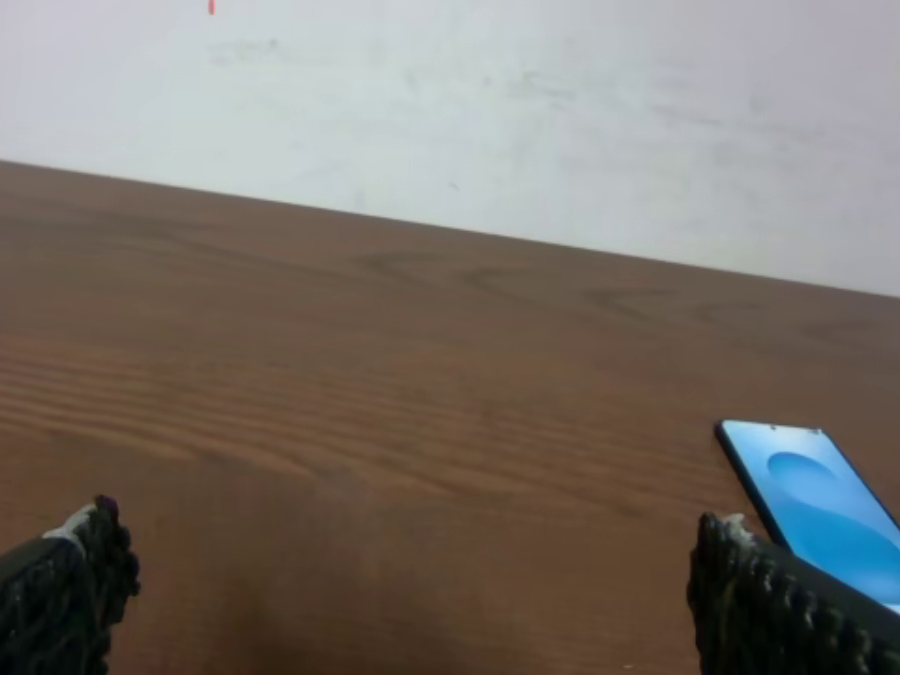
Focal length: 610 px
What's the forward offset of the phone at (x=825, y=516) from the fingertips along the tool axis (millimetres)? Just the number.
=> 183
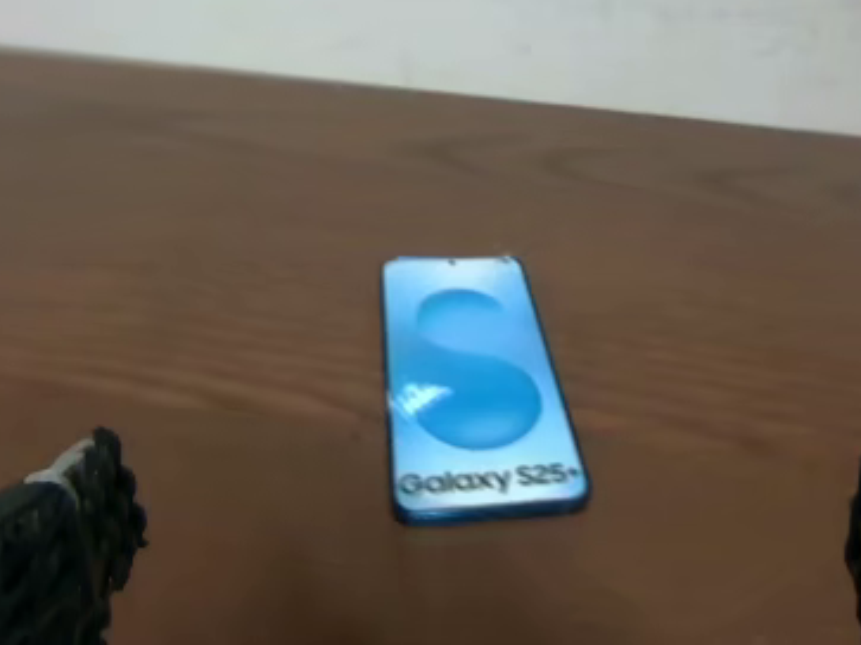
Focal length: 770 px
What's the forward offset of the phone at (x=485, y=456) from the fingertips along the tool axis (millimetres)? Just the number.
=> 158
